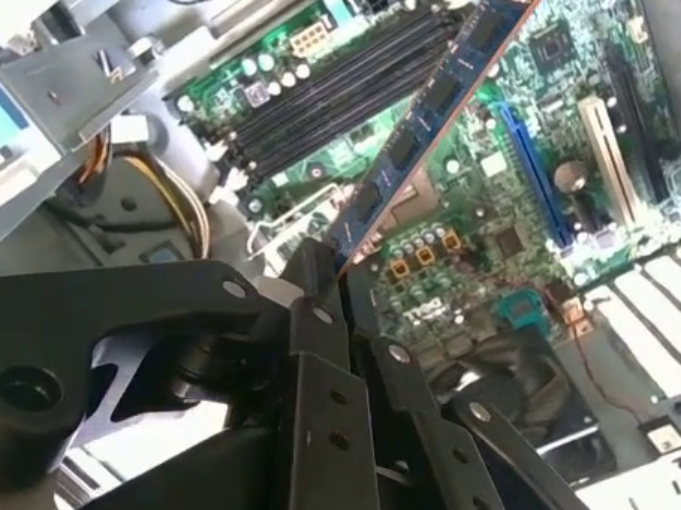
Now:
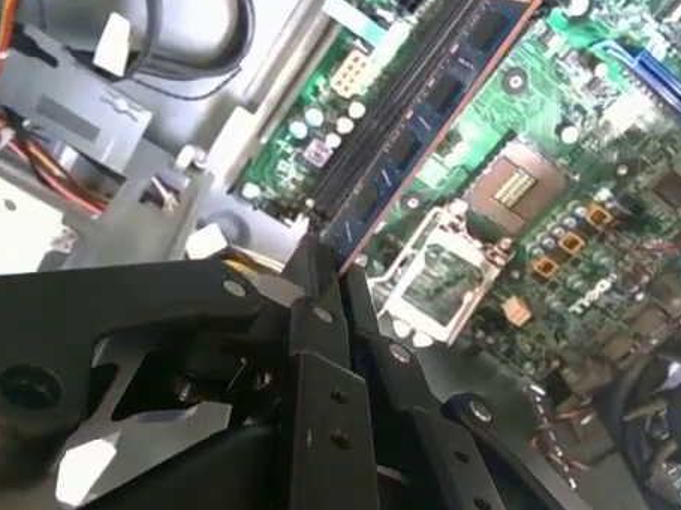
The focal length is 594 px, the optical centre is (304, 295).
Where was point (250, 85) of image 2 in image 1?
[220, 14]
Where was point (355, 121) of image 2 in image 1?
[298, 80]
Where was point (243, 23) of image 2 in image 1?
out of view
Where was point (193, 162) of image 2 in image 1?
[149, 52]
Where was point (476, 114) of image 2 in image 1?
[391, 120]
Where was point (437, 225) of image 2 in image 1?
[329, 198]
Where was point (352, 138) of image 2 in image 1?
[290, 94]
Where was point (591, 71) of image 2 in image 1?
[484, 123]
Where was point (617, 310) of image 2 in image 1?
[439, 327]
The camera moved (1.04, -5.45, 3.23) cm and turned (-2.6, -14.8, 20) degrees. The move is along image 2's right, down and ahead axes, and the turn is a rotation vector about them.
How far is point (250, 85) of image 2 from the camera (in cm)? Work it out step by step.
Match in image 1: (220, 14)
Lens distortion: small
Corrected for the turn = (220, 14) rotated by (2.6, 14.8, -20) degrees = (275, 7)
Parallax in y = 7 - 85 = -78 px
Pixels from centre = 7 - 295 = -288 px
Depth = (focal length * move down - pixels from centre * move ahead) / parallax = (594 * (-5.45) - (-288) * 3.23) / (-78) = (-3237.3 - (-930.24)) / (-78) = -2307.06 / (-78) = 29.6 cm
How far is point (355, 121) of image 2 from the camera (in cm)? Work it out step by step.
Match in image 1: (298, 80)
Lens distortion: small
Corrected for the turn = (298, 80) rotated by (2.6, 14.8, -20) degrees = (371, 35)
Parallax in y = 35 - 121 = -86 px
Pixels from centre = 35 - 295 = -260 px
Depth = (focal length * move down - pixels from centre * move ahead) / parallax = (594 * (-5.45) - (-260) * 3.23) / (-86) = (-3237.3 - (-839.8)) / (-86) = -2397.5 / (-86) = 27.9 cm
